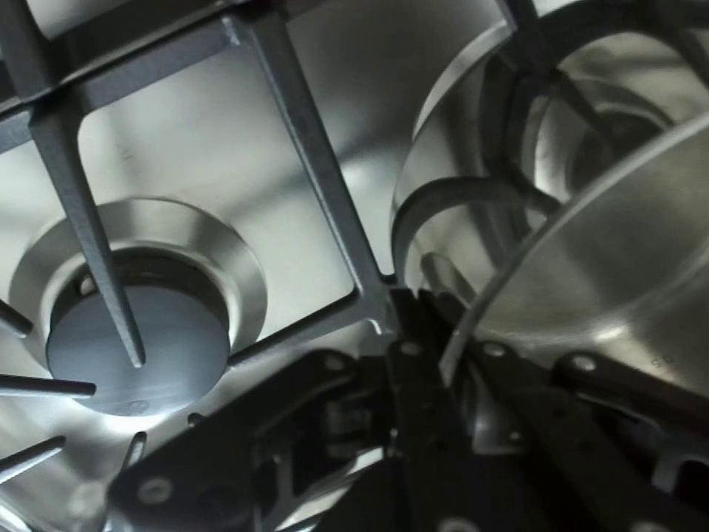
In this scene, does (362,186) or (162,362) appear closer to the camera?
(162,362)

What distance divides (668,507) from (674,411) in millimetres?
38

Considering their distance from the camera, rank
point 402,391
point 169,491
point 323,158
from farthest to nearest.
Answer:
1. point 323,158
2. point 402,391
3. point 169,491

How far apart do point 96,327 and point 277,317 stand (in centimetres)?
11.1

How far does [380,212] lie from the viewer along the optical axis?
0.322m

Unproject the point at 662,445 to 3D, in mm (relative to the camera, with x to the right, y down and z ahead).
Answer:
(59, 35, 108)

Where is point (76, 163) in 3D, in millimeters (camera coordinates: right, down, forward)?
(-94, -35, 178)

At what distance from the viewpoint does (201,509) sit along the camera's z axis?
0.083m

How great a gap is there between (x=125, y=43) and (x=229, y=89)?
0.074m

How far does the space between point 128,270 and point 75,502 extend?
0.192 meters

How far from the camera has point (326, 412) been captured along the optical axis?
0.112 metres

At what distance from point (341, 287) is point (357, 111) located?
109 mm

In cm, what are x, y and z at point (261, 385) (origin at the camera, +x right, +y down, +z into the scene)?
(-2.0, 2.5, 11.2)

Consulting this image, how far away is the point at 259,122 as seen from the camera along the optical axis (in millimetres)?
266

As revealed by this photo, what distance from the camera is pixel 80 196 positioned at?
0.596 feet

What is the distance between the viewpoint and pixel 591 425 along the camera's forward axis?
0.096 m

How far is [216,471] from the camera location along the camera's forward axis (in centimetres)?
8.7

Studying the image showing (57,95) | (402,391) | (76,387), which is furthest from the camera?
(76,387)

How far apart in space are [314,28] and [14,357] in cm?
23.9

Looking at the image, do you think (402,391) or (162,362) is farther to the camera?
(162,362)

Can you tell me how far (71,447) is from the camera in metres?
0.335

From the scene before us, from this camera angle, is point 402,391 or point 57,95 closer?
point 402,391

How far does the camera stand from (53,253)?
26.3 cm
